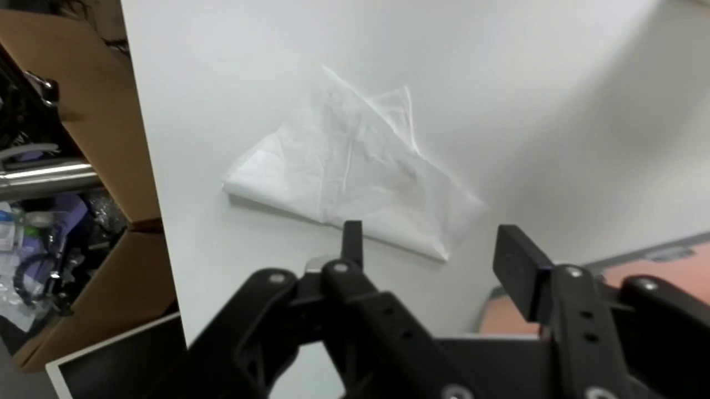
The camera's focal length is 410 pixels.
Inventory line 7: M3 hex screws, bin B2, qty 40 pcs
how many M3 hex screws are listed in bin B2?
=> The entry lists 40 pcs of M3 hex screws.
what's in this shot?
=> A folded, wrinkled white tissue lies on a white surface in front of a black gripper, with an open cardboard box of cables and assorted parts on the left.
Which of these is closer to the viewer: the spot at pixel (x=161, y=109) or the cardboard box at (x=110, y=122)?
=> The spot at pixel (x=161, y=109)
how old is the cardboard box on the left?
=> Can't tell from the photo.
